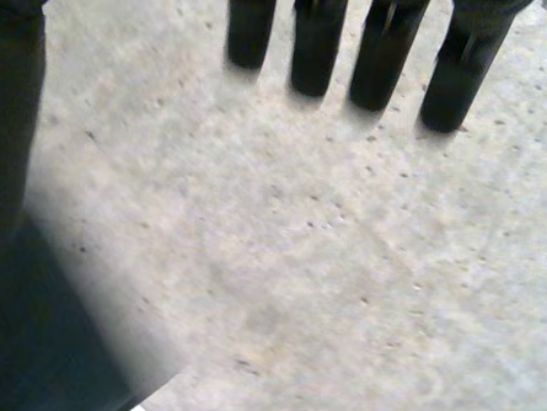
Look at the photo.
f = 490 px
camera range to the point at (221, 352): 50.4 cm
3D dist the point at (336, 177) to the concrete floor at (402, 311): 15.9 cm
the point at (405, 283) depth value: 51.8 cm
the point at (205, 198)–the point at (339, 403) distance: 26.2 cm
